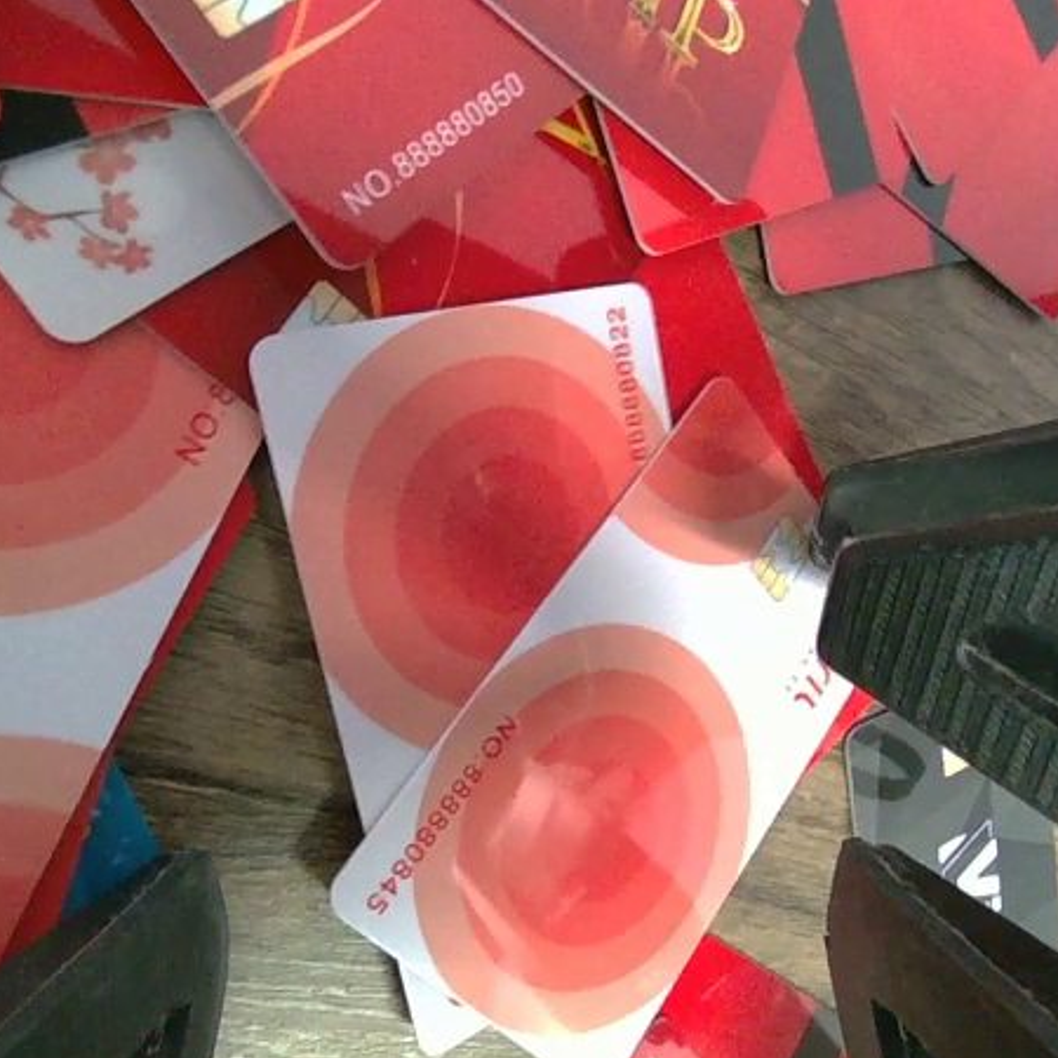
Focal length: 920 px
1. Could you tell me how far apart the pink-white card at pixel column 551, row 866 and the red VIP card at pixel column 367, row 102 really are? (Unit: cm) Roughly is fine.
9 centimetres or so.
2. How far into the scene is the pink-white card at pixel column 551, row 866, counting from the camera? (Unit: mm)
The pink-white card at pixel column 551, row 866 sits about 118 millimetres away.
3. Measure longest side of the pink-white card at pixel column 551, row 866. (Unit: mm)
Roughly 85 millimetres.
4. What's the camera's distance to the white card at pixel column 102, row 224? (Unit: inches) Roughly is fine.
Roughly 3 inches.
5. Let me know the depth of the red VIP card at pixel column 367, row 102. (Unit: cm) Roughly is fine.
Maybe 9 centimetres.
